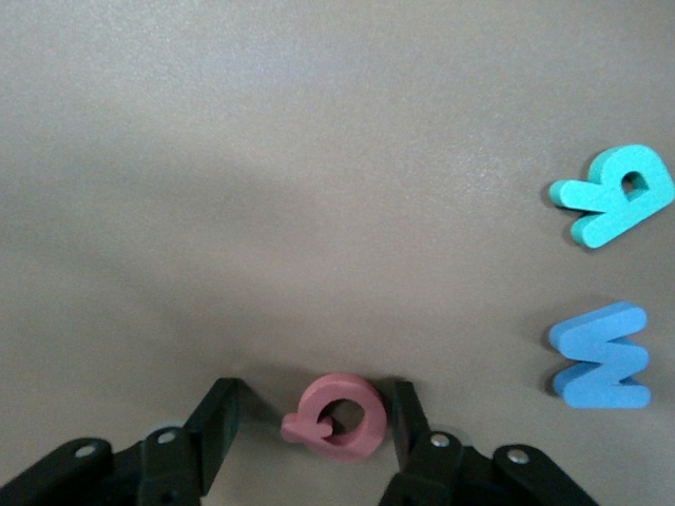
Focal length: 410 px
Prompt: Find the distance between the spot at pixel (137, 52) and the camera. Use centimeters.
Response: 13.2 centimeters

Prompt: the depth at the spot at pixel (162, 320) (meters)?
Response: 0.146 meters

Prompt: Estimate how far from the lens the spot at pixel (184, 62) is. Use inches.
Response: 5.2 inches

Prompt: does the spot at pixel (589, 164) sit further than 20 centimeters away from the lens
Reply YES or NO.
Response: NO

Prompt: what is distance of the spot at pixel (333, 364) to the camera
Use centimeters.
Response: 15.0 centimeters

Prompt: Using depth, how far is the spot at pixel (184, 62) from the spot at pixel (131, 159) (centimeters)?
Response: 3.7 centimeters

